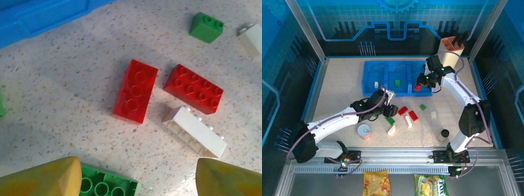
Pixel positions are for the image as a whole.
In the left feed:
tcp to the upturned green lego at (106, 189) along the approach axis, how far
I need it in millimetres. It's 70 mm.
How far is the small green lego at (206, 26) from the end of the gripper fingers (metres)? 0.221 m.
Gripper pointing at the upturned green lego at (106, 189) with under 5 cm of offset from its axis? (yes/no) No
